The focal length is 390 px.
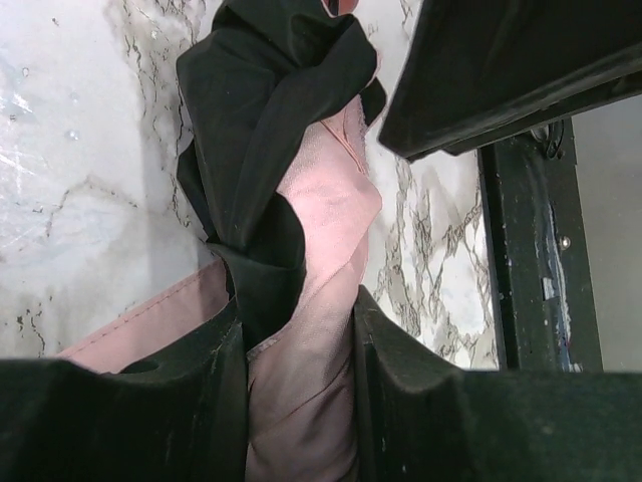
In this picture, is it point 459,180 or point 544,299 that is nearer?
point 459,180

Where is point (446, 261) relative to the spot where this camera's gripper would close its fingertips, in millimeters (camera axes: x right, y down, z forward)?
(79, -9, 83)

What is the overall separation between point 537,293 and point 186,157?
0.264m

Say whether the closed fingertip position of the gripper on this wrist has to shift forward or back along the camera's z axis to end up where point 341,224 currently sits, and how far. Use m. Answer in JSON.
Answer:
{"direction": "back", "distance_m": 0.035}

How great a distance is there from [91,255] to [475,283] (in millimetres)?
210

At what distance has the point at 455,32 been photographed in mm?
106

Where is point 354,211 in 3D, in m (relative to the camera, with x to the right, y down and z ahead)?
(0.009, -0.010, 0.117)

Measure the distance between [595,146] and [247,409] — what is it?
40.8 centimetres

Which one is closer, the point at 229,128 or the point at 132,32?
the point at 229,128

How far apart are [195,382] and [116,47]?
12.8 cm

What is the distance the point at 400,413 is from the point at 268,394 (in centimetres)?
6.5

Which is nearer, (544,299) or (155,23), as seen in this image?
(155,23)

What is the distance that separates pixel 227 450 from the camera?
0.088 meters

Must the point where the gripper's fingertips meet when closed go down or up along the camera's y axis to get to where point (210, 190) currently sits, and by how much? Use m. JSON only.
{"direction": "up", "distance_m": 0.036}

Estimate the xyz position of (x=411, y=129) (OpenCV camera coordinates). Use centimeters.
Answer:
(2.7, -3.6, 12.2)

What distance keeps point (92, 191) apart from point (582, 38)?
0.144 meters

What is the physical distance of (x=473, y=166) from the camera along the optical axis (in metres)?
0.260

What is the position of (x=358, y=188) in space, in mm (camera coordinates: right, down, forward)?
(11, -17, 119)

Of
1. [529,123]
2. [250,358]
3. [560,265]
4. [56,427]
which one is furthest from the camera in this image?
[560,265]

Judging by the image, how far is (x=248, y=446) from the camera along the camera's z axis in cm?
11.2

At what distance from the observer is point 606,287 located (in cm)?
35.3

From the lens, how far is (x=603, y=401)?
32mm

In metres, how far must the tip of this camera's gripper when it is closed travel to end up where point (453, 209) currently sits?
0.133

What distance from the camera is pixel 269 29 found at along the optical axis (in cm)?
11.8

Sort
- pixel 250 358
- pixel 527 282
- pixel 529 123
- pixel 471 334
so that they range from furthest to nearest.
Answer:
pixel 527 282 → pixel 471 334 → pixel 529 123 → pixel 250 358

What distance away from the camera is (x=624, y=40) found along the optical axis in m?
0.083

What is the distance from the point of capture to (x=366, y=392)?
88mm
